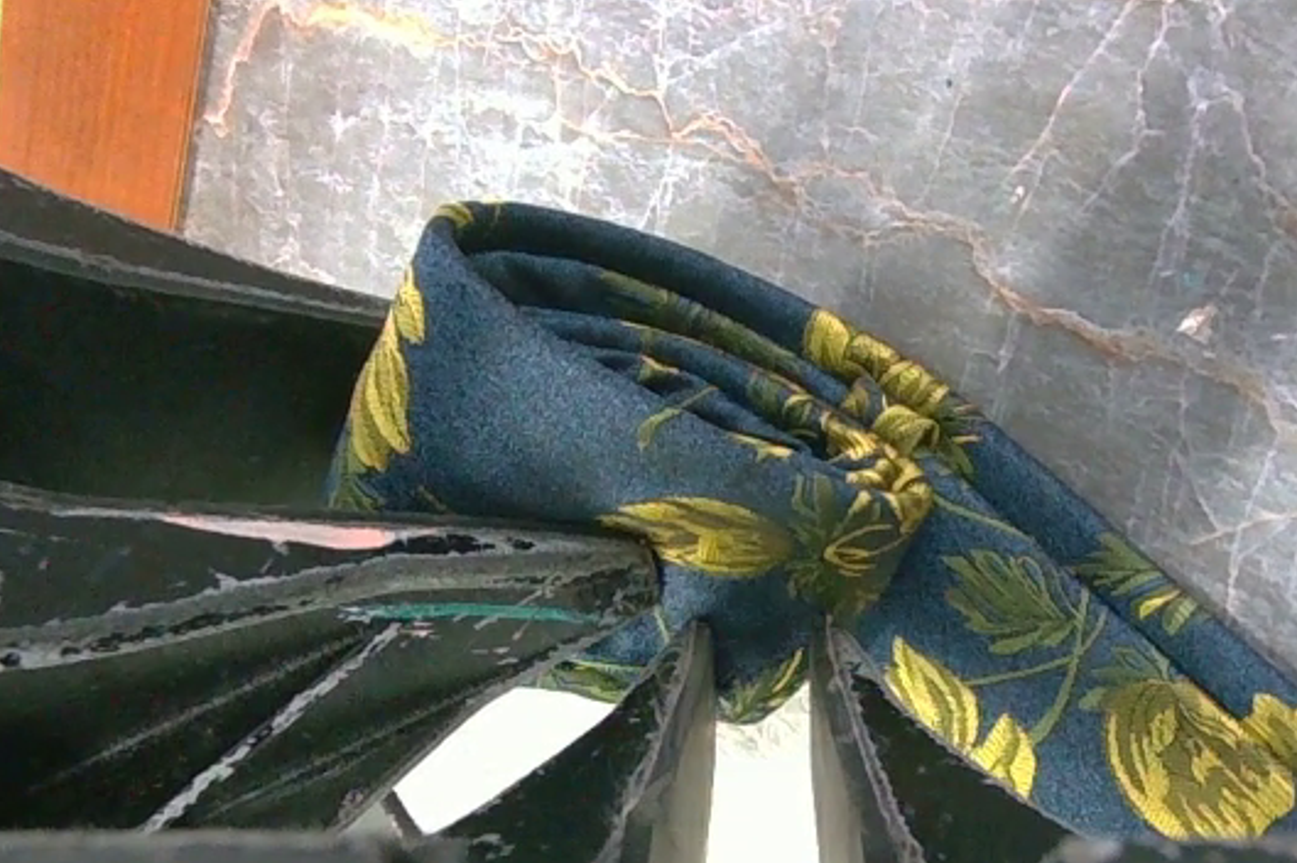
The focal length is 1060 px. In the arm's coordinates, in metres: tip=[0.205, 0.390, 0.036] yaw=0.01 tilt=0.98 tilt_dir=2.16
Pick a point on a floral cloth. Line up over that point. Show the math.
Floral cloth: pixel (606, 386)
Where the gripper would land: (760, 649)
Error right in the picture ~ 0.001 m
Error up in the picture ~ 0.037 m
Picture right, in the arm's axes = (cos(yaw), sin(yaw)) = (cos(0.01), sin(0.01)) = (1.000, 0.010)
Picture up, in the arm's axes = (-sin(yaw), cos(yaw)) = (-0.010, 1.000)
Move = error right * picture right + error up * picture up = 0.001 * (1.000, 0.010) + 0.037 * (-0.010, 1.000) = (0.001, 0.037) m
Target = tip + move = (0.205, 0.390) + (0.001, 0.037) = (0.206, 0.427) m
Length of the move = sqrt(0.001**2 + 0.037**2) = 0.037 m
Already lined up (within 0.02 m)? 0.037 >= 0.02, so no
